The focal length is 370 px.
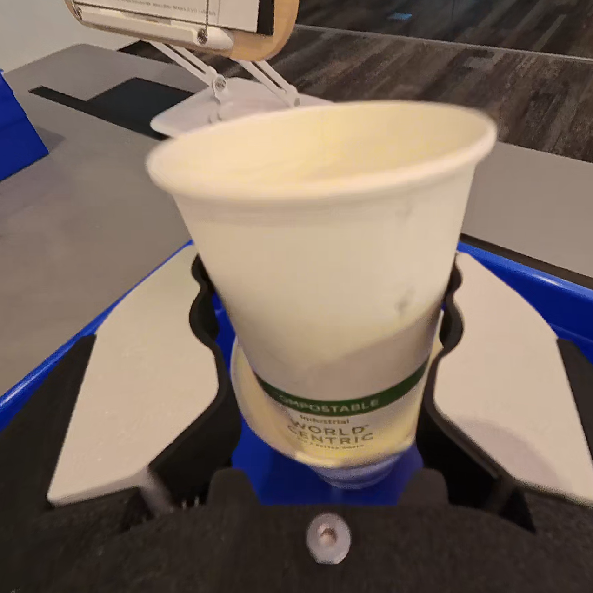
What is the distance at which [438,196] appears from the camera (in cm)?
7.5

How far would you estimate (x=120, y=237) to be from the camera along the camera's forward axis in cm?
39.2

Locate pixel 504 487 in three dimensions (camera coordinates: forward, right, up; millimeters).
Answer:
(59, 34, -30)

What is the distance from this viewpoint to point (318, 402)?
0.115m

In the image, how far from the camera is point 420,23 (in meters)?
2.572

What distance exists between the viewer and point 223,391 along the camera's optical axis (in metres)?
0.075

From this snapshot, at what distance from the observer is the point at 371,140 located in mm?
128

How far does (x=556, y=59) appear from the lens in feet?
6.385

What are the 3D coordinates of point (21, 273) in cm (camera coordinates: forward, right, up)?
(38.2, -25.6, 2.5)

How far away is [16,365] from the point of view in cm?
31.6

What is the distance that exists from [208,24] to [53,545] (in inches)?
14.88

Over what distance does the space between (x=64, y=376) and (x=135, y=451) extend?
26 mm

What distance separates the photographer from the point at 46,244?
0.404 metres

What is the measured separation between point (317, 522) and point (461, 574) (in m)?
0.019

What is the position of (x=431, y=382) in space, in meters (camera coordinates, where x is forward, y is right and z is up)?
(0.074, 0.028, -0.017)

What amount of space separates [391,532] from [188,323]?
62 mm
